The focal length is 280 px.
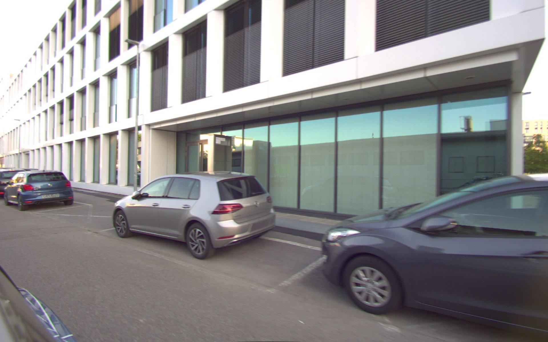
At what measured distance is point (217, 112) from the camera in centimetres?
1001

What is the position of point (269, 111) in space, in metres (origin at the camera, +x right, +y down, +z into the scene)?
(-0.03, -1.83, 9.20)

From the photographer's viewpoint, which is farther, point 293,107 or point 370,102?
point 293,107

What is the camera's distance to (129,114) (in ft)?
49.9

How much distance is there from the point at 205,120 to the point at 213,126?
1345 millimetres

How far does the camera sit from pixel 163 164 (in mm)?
13538

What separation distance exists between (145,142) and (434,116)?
38.0 feet

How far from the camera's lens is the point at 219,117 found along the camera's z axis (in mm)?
10246

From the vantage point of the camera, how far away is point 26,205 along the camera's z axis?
10.4m

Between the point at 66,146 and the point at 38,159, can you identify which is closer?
the point at 66,146

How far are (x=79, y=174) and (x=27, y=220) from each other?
1386 centimetres

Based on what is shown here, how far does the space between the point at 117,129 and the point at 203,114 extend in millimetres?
7585

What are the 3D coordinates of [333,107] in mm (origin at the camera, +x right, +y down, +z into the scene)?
(1870, -1792, 8356)

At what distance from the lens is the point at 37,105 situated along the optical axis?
29179 mm

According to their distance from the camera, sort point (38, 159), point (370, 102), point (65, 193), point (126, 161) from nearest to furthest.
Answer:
point (370, 102) < point (65, 193) < point (126, 161) < point (38, 159)

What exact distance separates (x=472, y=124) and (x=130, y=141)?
1490cm

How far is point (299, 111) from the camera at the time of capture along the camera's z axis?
910 cm

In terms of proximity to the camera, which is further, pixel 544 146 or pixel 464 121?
pixel 544 146

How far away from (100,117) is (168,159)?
21.6 feet

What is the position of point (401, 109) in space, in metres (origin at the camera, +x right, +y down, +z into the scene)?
(3.25, -1.46, 7.02)

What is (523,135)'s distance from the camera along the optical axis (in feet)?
53.4

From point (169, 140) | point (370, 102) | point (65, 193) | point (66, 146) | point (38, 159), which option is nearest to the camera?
point (370, 102)

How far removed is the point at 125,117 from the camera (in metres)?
15.1
